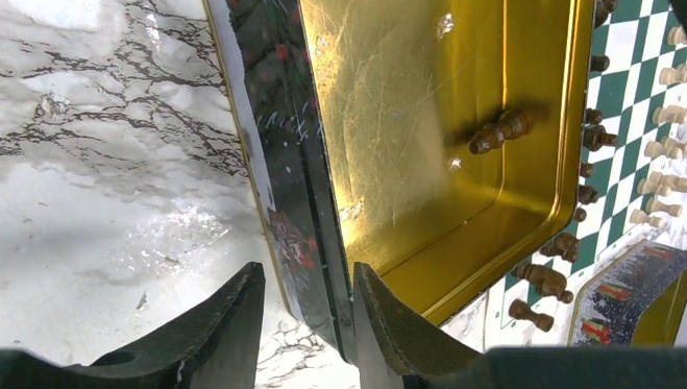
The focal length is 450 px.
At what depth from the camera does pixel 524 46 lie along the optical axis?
255 millimetres

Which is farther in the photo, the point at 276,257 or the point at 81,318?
the point at 276,257

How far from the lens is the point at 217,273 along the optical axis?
190mm

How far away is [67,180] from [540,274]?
31.5cm

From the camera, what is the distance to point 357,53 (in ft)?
0.667

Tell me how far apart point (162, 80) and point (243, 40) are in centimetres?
3.4

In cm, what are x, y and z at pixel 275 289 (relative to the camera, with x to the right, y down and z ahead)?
(-3.2, 4.5, 21.2)

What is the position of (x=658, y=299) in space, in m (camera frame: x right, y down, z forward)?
(0.392, 0.131, 0.563)

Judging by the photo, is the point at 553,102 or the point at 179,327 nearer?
the point at 179,327

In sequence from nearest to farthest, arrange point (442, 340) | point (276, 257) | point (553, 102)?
point (442, 340) → point (276, 257) → point (553, 102)

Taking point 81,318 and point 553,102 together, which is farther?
point 553,102

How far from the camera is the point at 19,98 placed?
132 mm

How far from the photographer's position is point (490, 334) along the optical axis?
36.3 centimetres

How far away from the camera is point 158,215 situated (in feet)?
0.550

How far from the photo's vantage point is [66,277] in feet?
0.498

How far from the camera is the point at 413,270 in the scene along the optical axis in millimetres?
249

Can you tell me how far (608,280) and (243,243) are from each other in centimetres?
42.8

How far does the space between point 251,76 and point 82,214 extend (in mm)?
74

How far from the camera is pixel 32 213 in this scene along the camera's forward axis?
5.54 inches

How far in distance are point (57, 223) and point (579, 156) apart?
0.250m

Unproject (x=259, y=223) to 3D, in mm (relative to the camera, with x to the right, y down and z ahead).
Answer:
(-37, 13, 197)

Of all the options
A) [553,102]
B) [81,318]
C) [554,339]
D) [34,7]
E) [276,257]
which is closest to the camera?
[34,7]

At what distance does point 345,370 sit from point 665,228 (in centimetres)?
53.7
